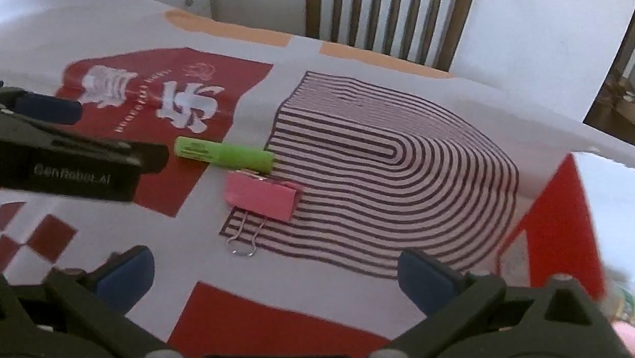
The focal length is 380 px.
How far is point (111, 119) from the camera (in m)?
0.34
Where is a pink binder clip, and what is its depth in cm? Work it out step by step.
Pixel: (264, 196)
Opposite edges: (245, 255), (266, 177)
Size in the image = √((266 − 245)² + (255 − 177)²) = 81 px
Physical size ≈ 5.6 cm
Distance from the camera = focal length × physical size / size in the image = 380 × 5.6 / 81 = 26.3 cm
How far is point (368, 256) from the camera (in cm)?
24.8
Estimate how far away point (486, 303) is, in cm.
7.1
